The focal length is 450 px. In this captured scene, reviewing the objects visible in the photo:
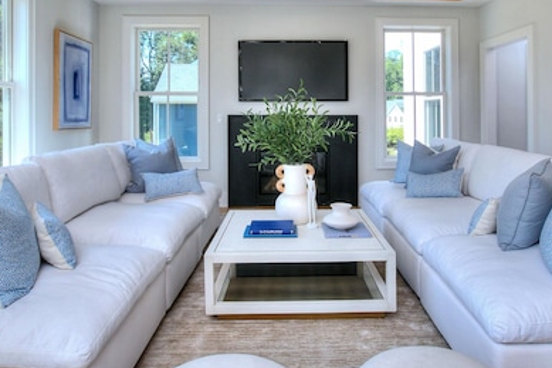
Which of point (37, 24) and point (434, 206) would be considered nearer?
point (434, 206)

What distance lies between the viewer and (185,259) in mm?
3029

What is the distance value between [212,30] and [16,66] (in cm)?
220

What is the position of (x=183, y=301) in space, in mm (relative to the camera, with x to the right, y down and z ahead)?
(-548, 711, 2873)

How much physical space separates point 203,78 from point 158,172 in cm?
205

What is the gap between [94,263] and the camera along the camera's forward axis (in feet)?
7.12

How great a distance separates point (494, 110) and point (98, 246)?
16.3ft

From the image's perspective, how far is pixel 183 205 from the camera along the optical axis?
11.4 feet

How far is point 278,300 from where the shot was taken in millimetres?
2611

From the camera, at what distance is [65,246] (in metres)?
2.13

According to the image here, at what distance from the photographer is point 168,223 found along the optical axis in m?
2.89

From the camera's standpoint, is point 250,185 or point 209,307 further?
point 250,185

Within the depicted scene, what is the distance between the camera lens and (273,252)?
2465mm

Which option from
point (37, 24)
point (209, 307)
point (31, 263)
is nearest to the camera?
point (31, 263)

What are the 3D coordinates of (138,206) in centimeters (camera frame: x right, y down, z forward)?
(-98, 16, 340)

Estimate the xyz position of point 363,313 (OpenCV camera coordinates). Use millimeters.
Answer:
(494, 709, 2500)

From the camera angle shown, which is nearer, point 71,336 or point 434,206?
point 71,336

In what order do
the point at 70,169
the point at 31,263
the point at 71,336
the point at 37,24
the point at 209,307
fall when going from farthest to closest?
the point at 37,24 → the point at 70,169 → the point at 209,307 → the point at 31,263 → the point at 71,336

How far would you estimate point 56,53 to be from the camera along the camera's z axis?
4.66 m

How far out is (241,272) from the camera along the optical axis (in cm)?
307

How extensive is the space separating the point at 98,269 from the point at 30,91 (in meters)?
2.90

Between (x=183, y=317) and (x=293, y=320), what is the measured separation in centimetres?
62

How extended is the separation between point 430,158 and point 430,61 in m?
2.48
